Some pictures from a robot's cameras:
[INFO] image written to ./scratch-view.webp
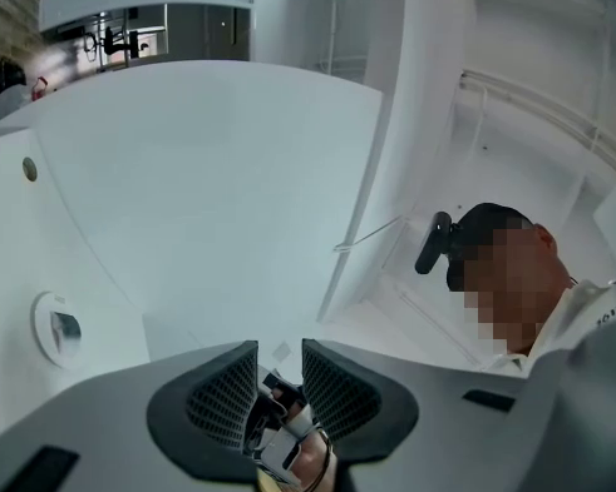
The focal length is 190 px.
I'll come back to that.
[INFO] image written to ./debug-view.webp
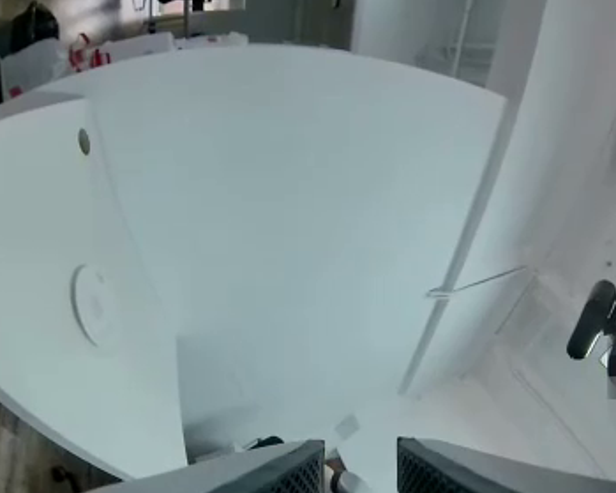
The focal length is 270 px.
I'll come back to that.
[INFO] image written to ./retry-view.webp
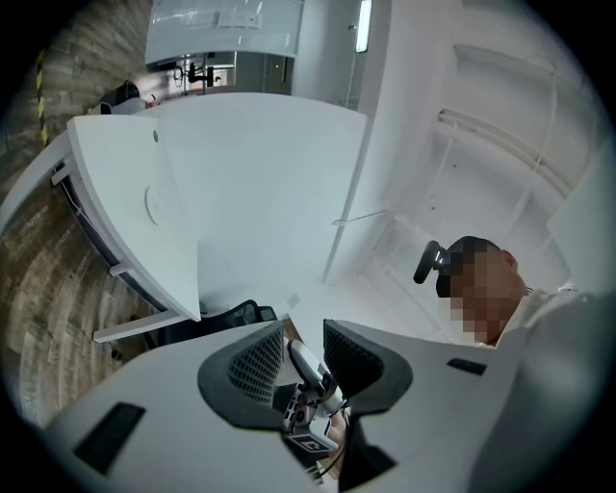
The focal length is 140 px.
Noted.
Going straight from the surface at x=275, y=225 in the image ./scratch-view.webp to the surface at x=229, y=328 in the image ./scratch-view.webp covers 777 mm.
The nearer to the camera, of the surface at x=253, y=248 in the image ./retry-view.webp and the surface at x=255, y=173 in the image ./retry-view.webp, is the surface at x=255, y=173 in the image ./retry-view.webp.
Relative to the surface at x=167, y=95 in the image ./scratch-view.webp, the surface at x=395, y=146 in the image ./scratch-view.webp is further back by 808 mm.
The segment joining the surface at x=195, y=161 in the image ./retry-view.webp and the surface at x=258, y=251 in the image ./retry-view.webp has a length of 858 mm.
